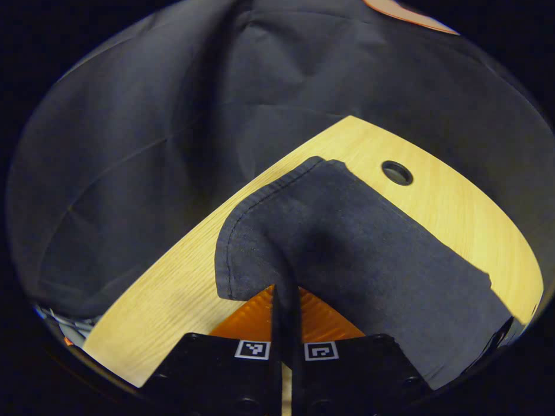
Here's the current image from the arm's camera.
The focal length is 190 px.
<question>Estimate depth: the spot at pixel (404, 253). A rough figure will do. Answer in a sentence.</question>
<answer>In camera coordinates, the spot at pixel (404, 253) has a depth of 0.15 metres.</answer>
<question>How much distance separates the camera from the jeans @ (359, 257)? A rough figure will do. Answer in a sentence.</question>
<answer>Looking through the camera, the jeans @ (359, 257) is about 0.15 metres away.</answer>
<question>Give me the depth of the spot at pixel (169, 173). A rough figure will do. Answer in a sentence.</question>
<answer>The estimated depth of the spot at pixel (169, 173) from the camera is 0.41 metres.</answer>
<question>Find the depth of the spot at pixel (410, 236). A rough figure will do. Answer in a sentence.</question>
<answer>In camera coordinates, the spot at pixel (410, 236) has a depth of 0.16 metres.</answer>
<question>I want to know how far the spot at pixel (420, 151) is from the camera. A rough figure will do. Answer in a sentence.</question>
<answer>In this image, the depth of the spot at pixel (420, 151) is roughly 0.27 metres.</answer>
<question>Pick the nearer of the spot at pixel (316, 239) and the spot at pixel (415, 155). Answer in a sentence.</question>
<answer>Comparing the spot at pixel (316, 239) and the spot at pixel (415, 155), the smaller distance from the camera belongs to the spot at pixel (316, 239).</answer>
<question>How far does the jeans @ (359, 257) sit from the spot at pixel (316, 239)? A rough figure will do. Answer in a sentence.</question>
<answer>distance from the spot at pixel (316, 239) to the jeans @ (359, 257) is roughly 0.04 metres</answer>
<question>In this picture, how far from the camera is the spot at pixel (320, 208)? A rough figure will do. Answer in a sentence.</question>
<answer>In this image, the depth of the spot at pixel (320, 208) is roughly 0.18 metres.</answer>
